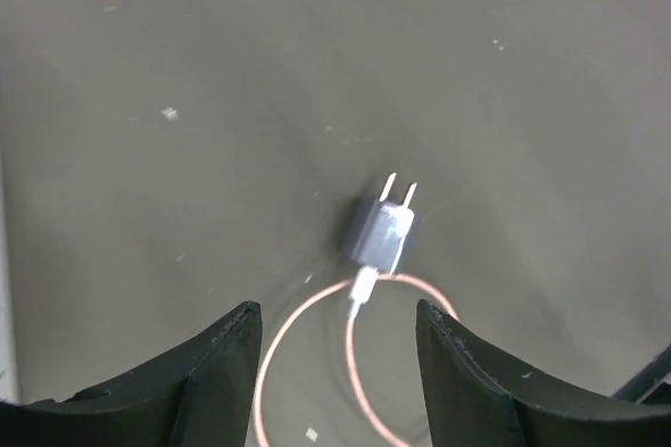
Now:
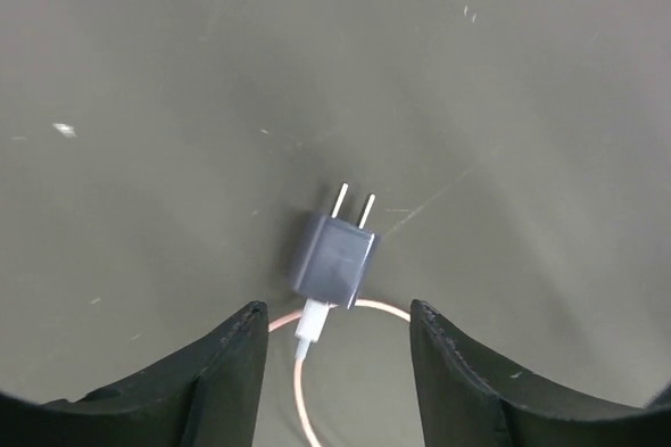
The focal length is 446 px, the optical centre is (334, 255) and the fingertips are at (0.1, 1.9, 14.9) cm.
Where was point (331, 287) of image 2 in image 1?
[379, 258]
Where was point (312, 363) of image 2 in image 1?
[361, 322]
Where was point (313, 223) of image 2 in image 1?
[365, 205]
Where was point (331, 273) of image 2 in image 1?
[381, 246]
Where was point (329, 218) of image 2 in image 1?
[380, 200]
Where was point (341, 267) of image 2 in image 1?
[389, 241]
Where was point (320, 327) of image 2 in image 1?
[369, 291]
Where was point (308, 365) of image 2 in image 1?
[358, 323]
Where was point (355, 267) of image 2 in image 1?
[398, 243]
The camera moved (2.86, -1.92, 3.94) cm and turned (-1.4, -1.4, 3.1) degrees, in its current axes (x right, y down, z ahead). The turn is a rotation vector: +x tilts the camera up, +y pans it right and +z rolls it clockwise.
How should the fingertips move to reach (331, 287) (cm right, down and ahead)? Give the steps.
Match in image 1: (379, 258)
Lens distortion: small
With the camera's turn undone = (379, 258) rotated by (1.4, 1.4, -3.1) degrees = (390, 244)
Shift in x = 390 − 331 = 59 px
Pixels from centre = 390 − 334 = 56 px
Depth = (focal length × move right − pixels from centre × move ahead) ÷ shift = (446 × 2.86 − 56 × 3.94) ÷ 59 = (1275.56 − 220.64) ÷ 59 = 1054.92 ÷ 59 = 17.9 cm
Right of the camera = (x − centre x) × depth ÷ focal length = (331 − 334) × 17.9 ÷ 446 = -0.1 cm
Down from the camera = (y − centre y) × depth ÷ focal length = (287 − 255) × 17.9 ÷ 446 = 1.3 cm
Offset = (right, down, depth) − fingertips = (-0.1, 1.3, 17.9) − (0.1, 1.9, 14.9) = (-0.2, -0.6, 3.0) cm
Between the fingers? no
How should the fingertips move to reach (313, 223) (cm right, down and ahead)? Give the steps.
Match in image 1: (365, 205)
Lens distortion: small
With the camera's turn undone = (365, 205) rotated by (1.4, 1.4, -3.1) degrees = (373, 192)
Shift in x = 373 − 313 = 60 px
Pixels from centre = 373 − 334 = 39 px
Depth = (focal length × move right − pixels from centre × move ahead) ÷ shift = (446 × 2.86 − 39 × 3.94) ÷ 60 = (1275.56 − 153.66) ÷ 60 = 1121.9 ÷ 60 = 18.7 cm
Right of the camera = (x − centre x) × depth ÷ focal length = (313 − 334) × 18.7 ÷ 446 = -0.9 cm
Down from the camera = (y − centre y) × depth ÷ focal length = (223 − 255) × 18.7 ÷ 446 = -1.3 cm
Offset = (right, down, depth) − fingertips = (-0.9, -1.3, 18.7) − (0.1, 1.9, 14.9) = (-1.0, -3.2, 3.8) cm
Between the fingers? no
